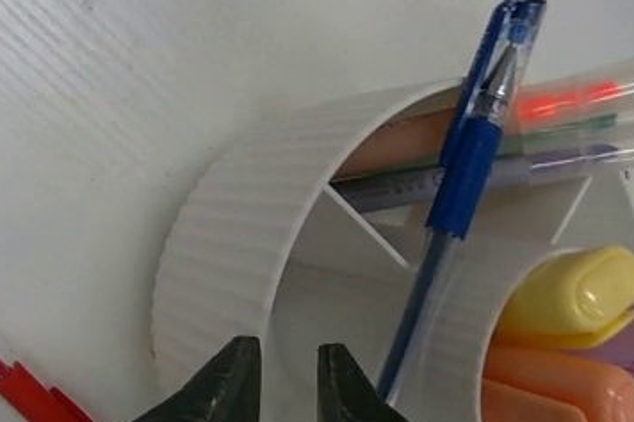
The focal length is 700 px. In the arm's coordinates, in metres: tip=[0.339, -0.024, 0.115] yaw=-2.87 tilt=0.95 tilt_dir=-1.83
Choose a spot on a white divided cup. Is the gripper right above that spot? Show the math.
White divided cup: pixel (269, 259)
Spot straight below the gripper: (189, 320)
Gap right in the image ≈ 0.000 m
Gap up in the image ≈ 0.020 m
Image right, in the arm's axes = (cos(yaw), sin(yaw)) = (cos(-2.87), sin(-2.87)) = (-0.963, -0.268)
Image up, in the arm's axes = (-sin(yaw), cos(yaw)) = (0.268, -0.963)
Move = gap right × image right + gap up × image up = 0.000 × (-0.963, -0.268) + 0.020 × (0.268, -0.963) = (0.005, -0.019) m
Goal = tip + move = (0.339, -0.024) + (0.005, -0.019) = (0.344, -0.043) m
Distance to move = √(0.005² + (-0.019)²) = 0.01965 m
Lined up (within 0.02 m)? 0.01965 < 0.02, so yes
